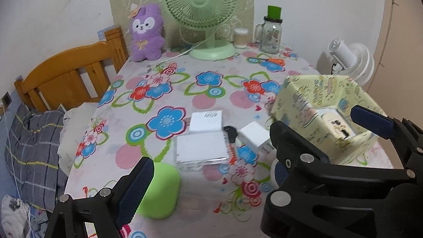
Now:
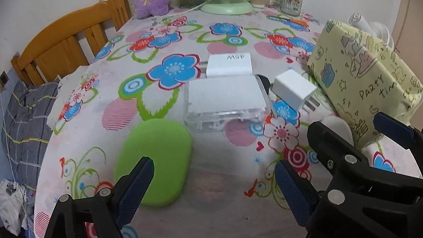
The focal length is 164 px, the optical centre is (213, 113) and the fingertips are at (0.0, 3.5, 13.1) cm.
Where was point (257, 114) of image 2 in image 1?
[223, 161]
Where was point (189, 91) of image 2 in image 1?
[177, 145]
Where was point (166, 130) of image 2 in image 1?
[163, 171]
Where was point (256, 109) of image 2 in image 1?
[222, 157]
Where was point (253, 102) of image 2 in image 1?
[220, 153]
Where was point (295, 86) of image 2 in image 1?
[254, 137]
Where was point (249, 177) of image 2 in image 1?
[216, 201]
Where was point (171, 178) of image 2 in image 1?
[167, 202]
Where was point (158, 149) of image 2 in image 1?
[158, 184]
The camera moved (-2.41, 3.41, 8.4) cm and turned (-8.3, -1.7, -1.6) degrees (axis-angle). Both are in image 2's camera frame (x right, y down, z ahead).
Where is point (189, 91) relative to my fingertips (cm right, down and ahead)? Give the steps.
Match in image 1: (177, 145)
Lens distortion: small
Without the rotation = (177, 145) rotated by (8.3, 1.7, 1.6) degrees = (182, 120)
Shift in y = 120 - 91 = 29 px
Pixels from centre = 120 - 113 = 7 px
Depth = (focal length * move down - pixels from centre * move ahead) / shift = (164 * 3.41 - 7 * 8.4) / 29 = (559.24 - 58.8) / 29 = 500.44 / 29 = 17.3 cm
Right of the camera = (x - centre x) * depth / focal length = (189 - 213) * 17.3 / 164 = -2.5 cm
Down from the camera = (y - centre y) * depth / focal length = (91 - 113) * 17.3 / 164 = -2.3 cm
Offset = (right, down, depth) - fingertips = (-2.5, -2.3, 17.3) - (0.0, 3.5, 13.1) = (-2.5, -5.8, 4.2) cm
Would closing now pinch that exact spot? no
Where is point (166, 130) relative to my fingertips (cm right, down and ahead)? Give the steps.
Match in image 1: (163, 171)
Lens distortion: too large to triangulate
Estimated depth ~ 16.0 cm
Right of the camera = (x - centre x) * depth / focal length = (166 - 213) * 16.0 / 164 = -4.6 cm
Down from the camera = (y - centre y) * depth / focal length = (130 - 113) * 16.0 / 164 = 1.7 cm
Offset = (right, down, depth) - fingertips = (-4.6, 1.7, 16.0) - (0.0, 3.5, 13.1) = (-4.6, -1.8, 2.9) cm
Would closing now pinch that exact spot? no
